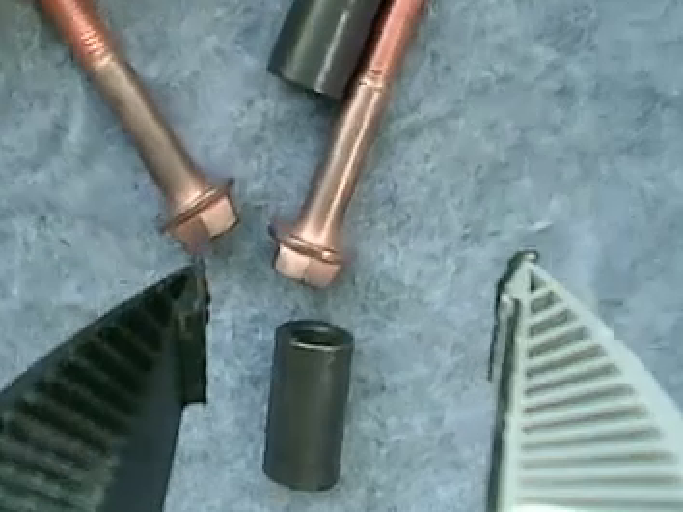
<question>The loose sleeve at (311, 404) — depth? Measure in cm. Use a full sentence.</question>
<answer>The estimated depth of the loose sleeve at (311, 404) from the camera is 19 centimeters.</answer>
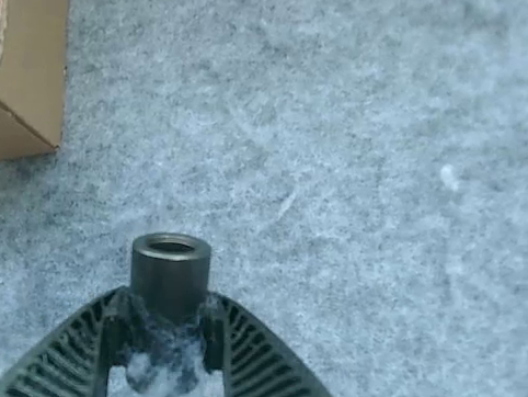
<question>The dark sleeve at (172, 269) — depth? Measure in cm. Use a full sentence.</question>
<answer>The estimated depth of the dark sleeve at (172, 269) from the camera is 11 centimeters.</answer>
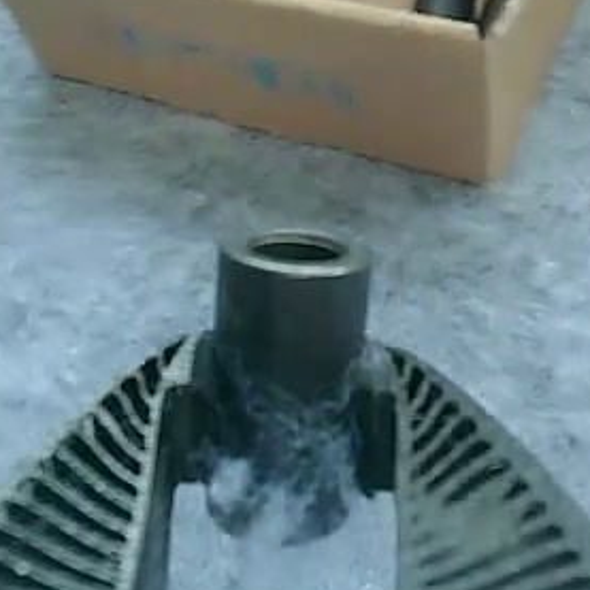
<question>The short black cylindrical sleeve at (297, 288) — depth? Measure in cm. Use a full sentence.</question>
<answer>The estimated depth of the short black cylindrical sleeve at (297, 288) from the camera is 11 centimeters.</answer>
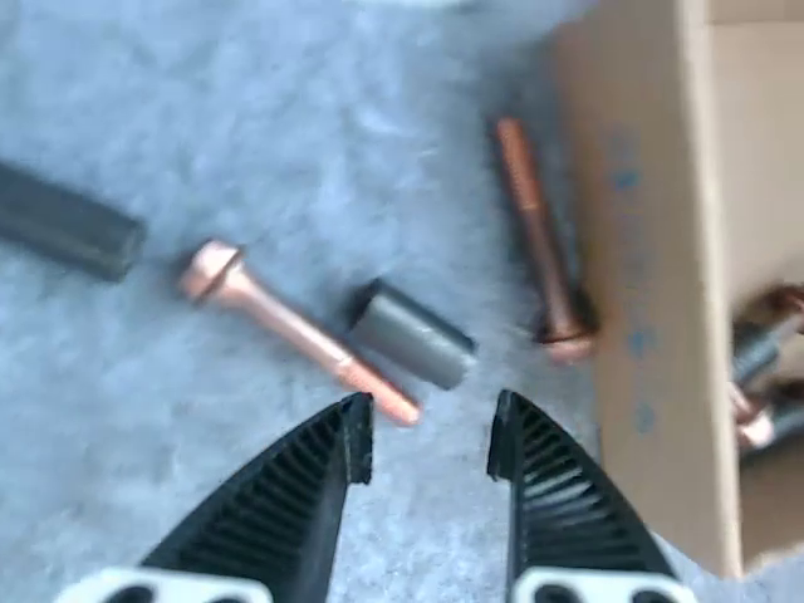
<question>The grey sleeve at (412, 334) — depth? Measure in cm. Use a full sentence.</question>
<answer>The estimated depth of the grey sleeve at (412, 334) from the camera is 15 centimeters.</answer>
